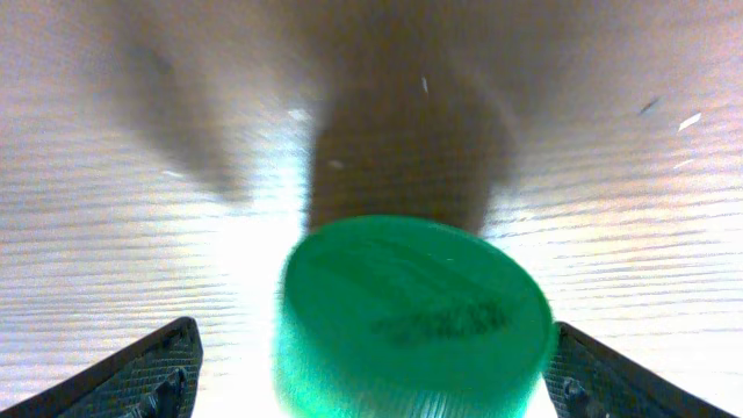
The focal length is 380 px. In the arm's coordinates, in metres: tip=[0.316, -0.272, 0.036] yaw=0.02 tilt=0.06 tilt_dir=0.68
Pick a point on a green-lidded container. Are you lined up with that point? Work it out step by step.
Green-lidded container: at (437, 326)
Going straight down, the gripper lands at: (366, 262)
Error right in the image ≈ 0.014 m
Error up in the image ≈ 0.013 m (measured parallel to the ground, though from here the point appears below the landing spot)
Image right, in the arm's axes = (cos(yaw), sin(yaw)) = (cos(0.02), sin(0.02)) = (1.000, 0.020)
Image up, in the arm's axes = (-sin(yaw), cos(yaw)) = (-0.020, 1.000)
Move = error right · image right + error up · image up = 0.014 · (1.000, 0.020) + 0.013 · (-0.020, 1.000) = (0.014, 0.013) m
Goal = tip + move = (0.316, -0.272) + (0.014, 0.013) = (0.330, -0.259) m
Length of the move = √(0.014² + 0.013²) = 0.019 m
Lined up (within 0.02 m)? 0.019 < 0.02, so yes
